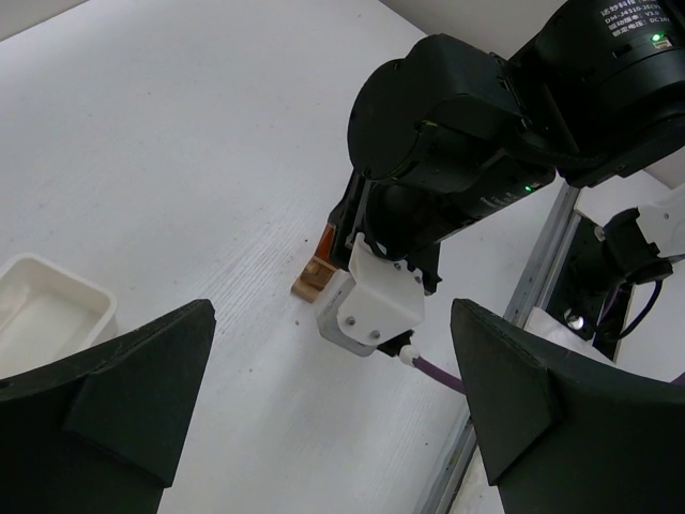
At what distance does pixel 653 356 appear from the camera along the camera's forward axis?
0.58 m

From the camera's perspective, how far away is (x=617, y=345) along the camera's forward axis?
571mm

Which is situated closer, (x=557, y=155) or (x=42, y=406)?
(x=42, y=406)

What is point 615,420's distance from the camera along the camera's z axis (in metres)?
0.06

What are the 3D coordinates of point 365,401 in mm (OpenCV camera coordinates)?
(21, 147, 447)

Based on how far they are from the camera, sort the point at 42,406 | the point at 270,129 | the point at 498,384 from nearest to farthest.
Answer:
the point at 42,406 → the point at 498,384 → the point at 270,129

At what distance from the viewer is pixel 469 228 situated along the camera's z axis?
1.915 ft

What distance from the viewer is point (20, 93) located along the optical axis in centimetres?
47.9

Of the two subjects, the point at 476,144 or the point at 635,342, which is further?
the point at 635,342

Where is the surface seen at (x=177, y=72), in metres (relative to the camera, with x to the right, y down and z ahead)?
(-0.225, -0.254, 0.553)

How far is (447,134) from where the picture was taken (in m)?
0.20

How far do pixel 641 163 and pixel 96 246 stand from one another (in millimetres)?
467

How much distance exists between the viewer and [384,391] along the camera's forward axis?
0.46 meters

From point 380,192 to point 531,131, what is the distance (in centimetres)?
11.4

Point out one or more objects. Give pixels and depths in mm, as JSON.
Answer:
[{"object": "white tray", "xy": [52, 311], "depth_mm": 397}]

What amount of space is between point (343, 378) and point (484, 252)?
0.880 ft

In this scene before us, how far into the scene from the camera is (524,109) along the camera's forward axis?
202 millimetres

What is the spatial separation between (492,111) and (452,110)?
0.02 metres
